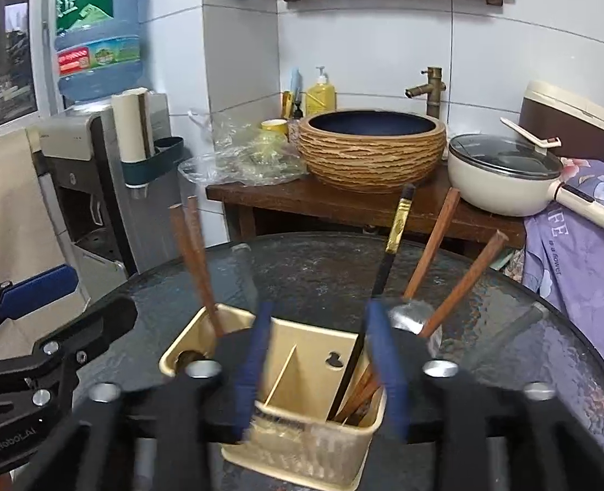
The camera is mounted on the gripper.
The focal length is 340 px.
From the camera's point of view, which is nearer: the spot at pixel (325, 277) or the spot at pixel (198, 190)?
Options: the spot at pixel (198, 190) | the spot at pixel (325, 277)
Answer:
the spot at pixel (325, 277)
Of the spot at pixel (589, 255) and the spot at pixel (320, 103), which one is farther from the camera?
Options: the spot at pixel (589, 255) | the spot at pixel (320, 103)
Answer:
the spot at pixel (320, 103)
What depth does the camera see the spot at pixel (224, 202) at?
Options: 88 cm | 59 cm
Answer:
88 cm
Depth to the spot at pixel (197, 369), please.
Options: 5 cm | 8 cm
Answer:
8 cm
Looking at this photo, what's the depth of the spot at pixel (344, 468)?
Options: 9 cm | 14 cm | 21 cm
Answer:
21 cm
